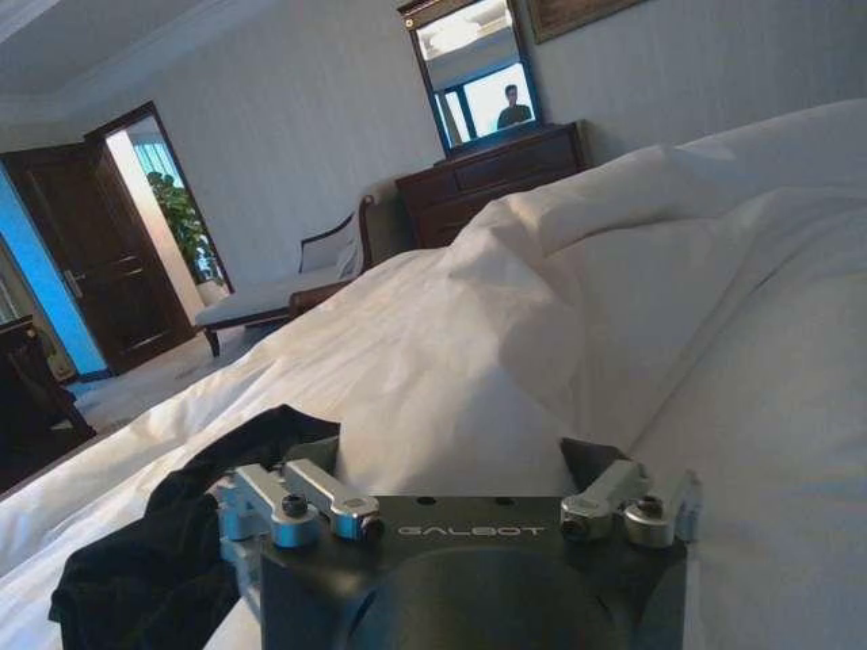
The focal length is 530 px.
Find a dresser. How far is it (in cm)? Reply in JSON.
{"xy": [443, 195], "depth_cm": 330.3}
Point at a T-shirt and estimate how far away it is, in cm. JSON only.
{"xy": [516, 114], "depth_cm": 339.9}
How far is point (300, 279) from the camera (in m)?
3.946
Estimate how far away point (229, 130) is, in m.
4.200
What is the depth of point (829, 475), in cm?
30.5
